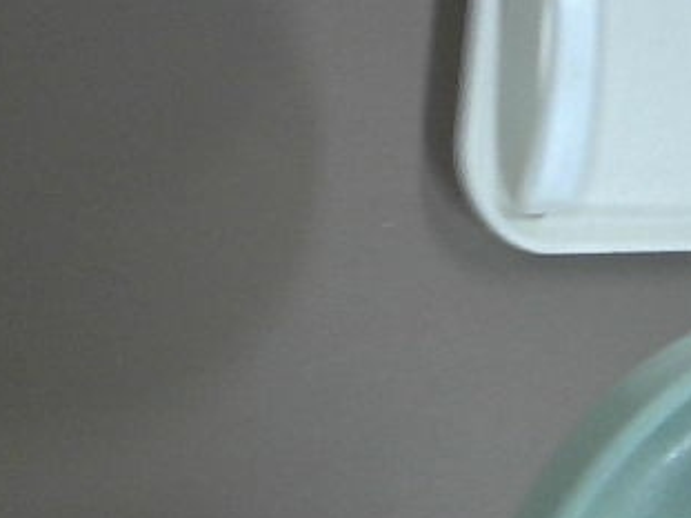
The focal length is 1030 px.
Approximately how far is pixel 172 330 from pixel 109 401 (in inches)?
0.94

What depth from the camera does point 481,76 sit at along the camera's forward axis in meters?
0.29

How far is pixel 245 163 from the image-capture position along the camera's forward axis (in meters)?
0.28

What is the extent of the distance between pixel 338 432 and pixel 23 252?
0.10 m

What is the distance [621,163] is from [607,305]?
0.05m

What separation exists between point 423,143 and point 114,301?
0.317ft

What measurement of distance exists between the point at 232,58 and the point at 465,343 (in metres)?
0.11

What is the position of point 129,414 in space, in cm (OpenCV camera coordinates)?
(-5.6, 4.1, 27.9)

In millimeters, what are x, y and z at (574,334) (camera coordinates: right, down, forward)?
(74, 24, 332)

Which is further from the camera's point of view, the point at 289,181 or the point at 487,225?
the point at 487,225

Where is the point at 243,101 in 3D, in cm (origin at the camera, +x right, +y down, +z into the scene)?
(-2.7, -4.2, 27.5)

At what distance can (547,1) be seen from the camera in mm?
290

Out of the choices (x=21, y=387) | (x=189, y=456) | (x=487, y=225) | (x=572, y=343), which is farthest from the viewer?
(x=572, y=343)

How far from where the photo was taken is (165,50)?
264 millimetres

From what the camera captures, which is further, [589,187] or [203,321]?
[589,187]

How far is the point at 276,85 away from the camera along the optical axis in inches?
10.92

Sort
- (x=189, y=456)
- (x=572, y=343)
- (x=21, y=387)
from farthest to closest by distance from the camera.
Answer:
1. (x=572, y=343)
2. (x=189, y=456)
3. (x=21, y=387)

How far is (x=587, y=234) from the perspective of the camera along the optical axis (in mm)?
319

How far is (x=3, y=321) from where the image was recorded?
0.26 m

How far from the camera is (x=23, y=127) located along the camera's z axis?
25.4 cm

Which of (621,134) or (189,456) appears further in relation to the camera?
(621,134)

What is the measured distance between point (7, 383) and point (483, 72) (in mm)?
150

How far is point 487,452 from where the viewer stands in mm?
327
